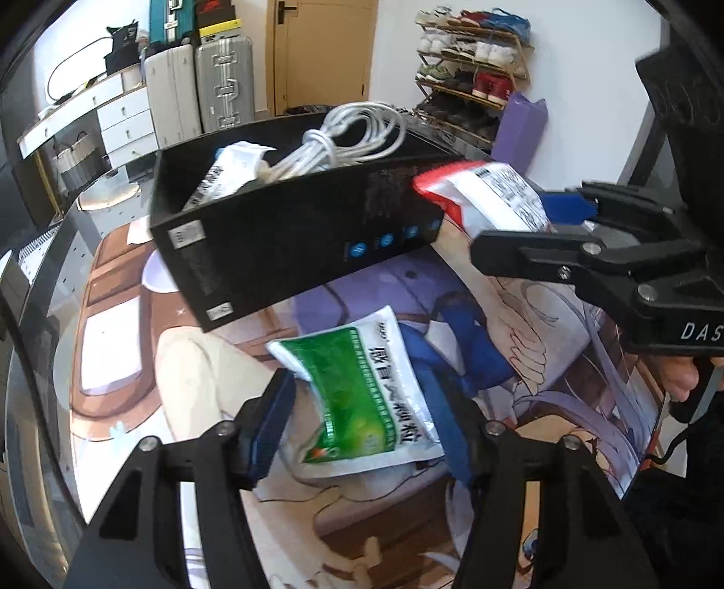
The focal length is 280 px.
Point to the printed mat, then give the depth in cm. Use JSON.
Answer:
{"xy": [521, 326], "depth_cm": 16.2}

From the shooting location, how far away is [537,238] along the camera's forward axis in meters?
0.090

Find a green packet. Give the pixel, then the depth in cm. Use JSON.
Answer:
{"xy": [362, 385], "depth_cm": 11.3}

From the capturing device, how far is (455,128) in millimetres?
1330

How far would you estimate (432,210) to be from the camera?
17.4cm

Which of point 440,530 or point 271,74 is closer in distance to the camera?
point 440,530

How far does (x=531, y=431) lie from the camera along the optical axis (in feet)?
0.383

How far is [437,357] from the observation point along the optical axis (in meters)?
0.143

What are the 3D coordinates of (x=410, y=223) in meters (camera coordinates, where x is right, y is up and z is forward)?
(0.032, 0.050, 0.172)

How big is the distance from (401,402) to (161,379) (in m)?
0.125

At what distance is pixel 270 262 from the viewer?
132 millimetres

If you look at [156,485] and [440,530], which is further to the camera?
[440,530]

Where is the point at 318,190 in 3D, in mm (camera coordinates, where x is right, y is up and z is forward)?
(-19, 50, 117)

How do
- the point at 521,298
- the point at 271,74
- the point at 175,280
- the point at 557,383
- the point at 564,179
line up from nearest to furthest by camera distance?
the point at 175,280
the point at 557,383
the point at 521,298
the point at 564,179
the point at 271,74

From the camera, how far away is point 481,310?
6.58 inches

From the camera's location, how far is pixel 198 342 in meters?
0.134

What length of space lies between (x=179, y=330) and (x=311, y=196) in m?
0.107

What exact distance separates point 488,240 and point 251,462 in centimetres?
11.4

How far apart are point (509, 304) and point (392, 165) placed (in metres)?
0.121
